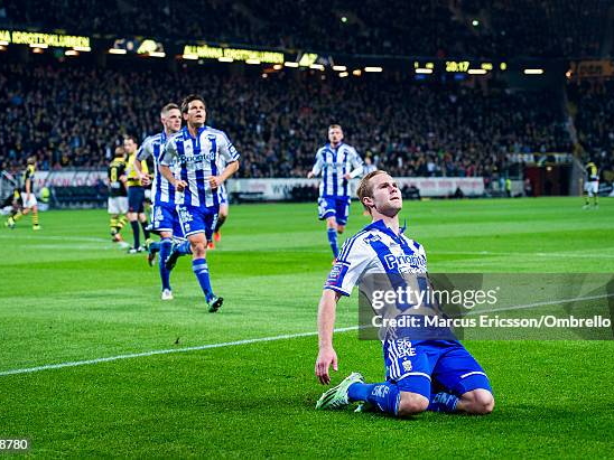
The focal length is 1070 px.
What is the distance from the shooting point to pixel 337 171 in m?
20.6

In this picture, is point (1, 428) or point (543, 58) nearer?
point (1, 428)

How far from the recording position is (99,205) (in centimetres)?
4841

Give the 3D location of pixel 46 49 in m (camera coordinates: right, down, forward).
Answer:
(-14.18, -9.82, 58.09)

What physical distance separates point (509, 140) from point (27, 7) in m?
34.6

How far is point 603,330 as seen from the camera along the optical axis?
10027 millimetres

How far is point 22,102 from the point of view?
5172cm

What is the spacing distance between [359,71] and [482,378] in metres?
65.8

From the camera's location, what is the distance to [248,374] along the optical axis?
25.9 feet

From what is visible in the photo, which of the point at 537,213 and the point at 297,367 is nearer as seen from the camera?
the point at 297,367

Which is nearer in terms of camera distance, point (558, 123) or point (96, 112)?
point (96, 112)

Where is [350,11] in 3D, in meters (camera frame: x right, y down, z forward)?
(2.94, -14.88, 72.91)

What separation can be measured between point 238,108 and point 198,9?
22.2ft

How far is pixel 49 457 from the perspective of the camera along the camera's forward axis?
5.50 m

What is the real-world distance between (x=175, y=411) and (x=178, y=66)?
58292 mm

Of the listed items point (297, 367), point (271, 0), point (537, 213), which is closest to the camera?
point (297, 367)

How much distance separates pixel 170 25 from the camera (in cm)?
5987

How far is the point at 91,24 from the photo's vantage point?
55.6m

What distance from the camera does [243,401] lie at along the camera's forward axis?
6918 mm

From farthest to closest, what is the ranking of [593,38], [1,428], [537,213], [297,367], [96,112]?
[593,38] → [96,112] → [537,213] → [297,367] → [1,428]

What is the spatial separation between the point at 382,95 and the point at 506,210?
104 feet

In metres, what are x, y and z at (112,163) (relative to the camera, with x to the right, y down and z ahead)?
(-4.21, -1.43, 23.13)

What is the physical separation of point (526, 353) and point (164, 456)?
406cm
